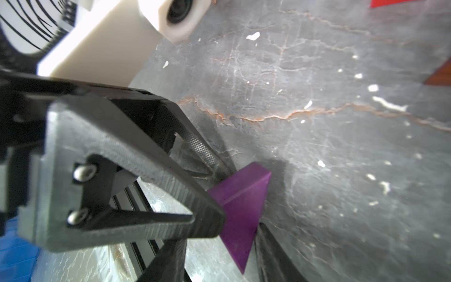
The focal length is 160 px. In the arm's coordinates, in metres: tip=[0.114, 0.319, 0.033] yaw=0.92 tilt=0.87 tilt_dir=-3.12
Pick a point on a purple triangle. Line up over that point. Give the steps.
Purple triangle: pixel (242, 215)
Going straight down, the gripper lands at: (221, 230)
Gap right in the image ≈ 0.013 m
Gap up in the image ≈ 0.010 m
Image right, in the arm's axes = (cos(yaw), sin(yaw)) = (cos(0.92), sin(0.92)) = (0.606, 0.796)
Image up, in the arm's axes = (-sin(yaw), cos(yaw)) = (-0.796, 0.606)
Move = gap right · image right + gap up · image up = 0.013 · (0.606, 0.796) + 0.010 · (-0.796, 0.606) = (0.000, 0.016) m
New position = tip + move = (0.114, 0.319) + (0.000, 0.016) = (0.114, 0.335) m
Length of the move = √(0.000² + 0.016²) = 0.016 m
Lined up before moving (within 0.02 m)? 0.016 < 0.02, so yes
